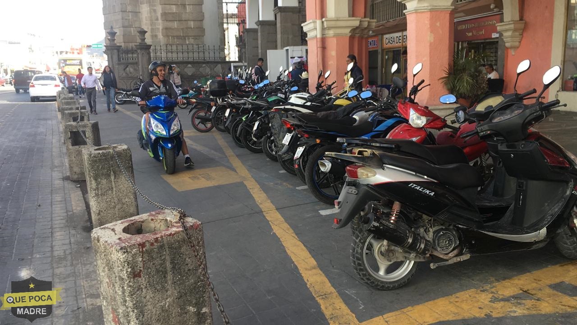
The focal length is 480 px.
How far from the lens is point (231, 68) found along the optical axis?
998 inches

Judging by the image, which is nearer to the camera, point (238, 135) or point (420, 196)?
point (420, 196)

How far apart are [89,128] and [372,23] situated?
27.5ft

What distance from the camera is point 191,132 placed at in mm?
12211

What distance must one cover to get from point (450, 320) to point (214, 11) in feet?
91.6

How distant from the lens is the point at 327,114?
21.0 feet

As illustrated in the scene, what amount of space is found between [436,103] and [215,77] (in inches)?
761

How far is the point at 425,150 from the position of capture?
3.72 meters

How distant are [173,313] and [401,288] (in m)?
1.87

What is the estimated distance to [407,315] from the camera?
329 cm

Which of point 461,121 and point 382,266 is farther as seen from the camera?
point 461,121

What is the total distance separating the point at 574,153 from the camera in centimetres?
694

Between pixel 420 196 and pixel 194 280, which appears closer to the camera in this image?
pixel 194 280

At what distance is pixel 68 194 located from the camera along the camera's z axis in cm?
682

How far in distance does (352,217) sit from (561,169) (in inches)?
69.0

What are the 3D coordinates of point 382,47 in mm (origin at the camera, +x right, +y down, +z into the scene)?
(3933, -4778, 20188)

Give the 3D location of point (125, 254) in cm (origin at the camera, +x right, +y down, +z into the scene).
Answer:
(-78, 44, 232)

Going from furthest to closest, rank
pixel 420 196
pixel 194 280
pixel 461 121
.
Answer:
pixel 461 121, pixel 420 196, pixel 194 280

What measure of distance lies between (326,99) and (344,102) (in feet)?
1.35

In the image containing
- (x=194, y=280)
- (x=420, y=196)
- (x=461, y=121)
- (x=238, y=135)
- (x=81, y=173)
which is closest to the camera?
(x=194, y=280)

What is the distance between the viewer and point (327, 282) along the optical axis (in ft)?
12.5

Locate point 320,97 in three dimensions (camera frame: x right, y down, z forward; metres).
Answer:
(0.52, -1.04, 7.81)

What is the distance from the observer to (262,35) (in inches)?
875
